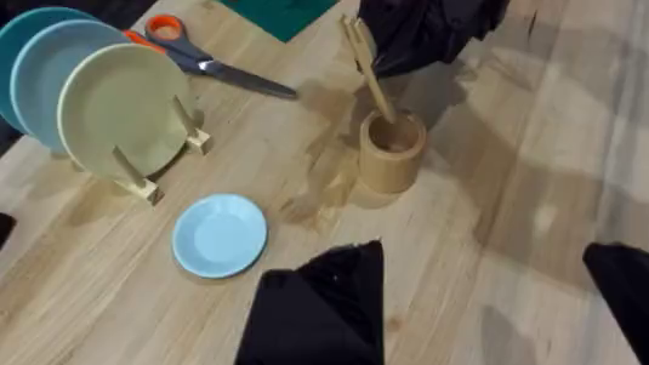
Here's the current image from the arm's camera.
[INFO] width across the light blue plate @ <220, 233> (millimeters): 78
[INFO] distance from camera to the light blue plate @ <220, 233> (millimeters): 389
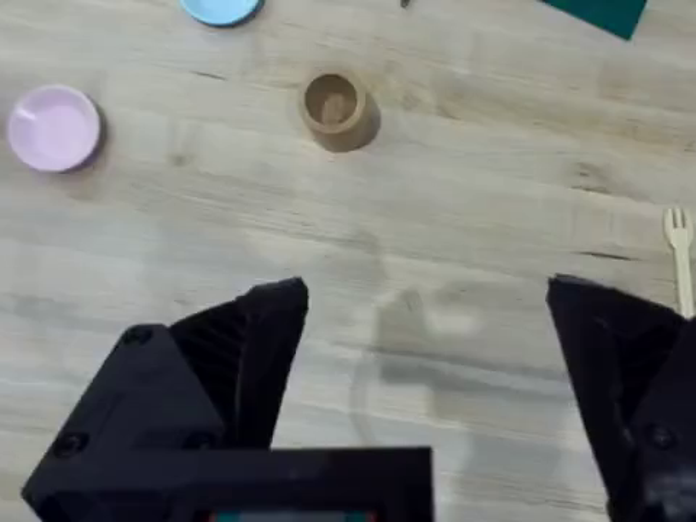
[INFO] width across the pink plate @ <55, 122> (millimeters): 81
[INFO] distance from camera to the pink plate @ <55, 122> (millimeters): 479
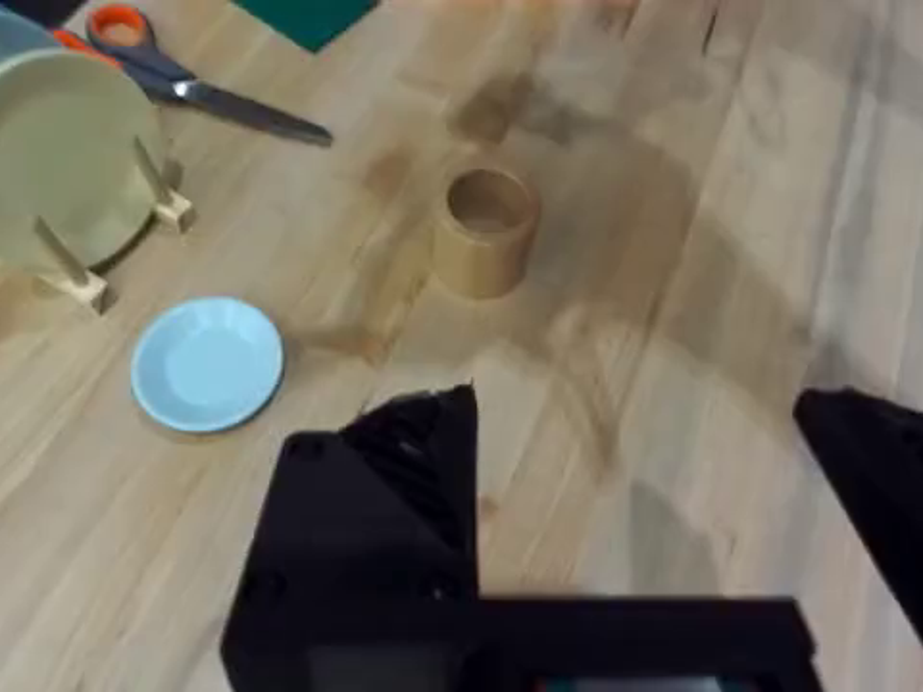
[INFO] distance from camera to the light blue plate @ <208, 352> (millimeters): 387
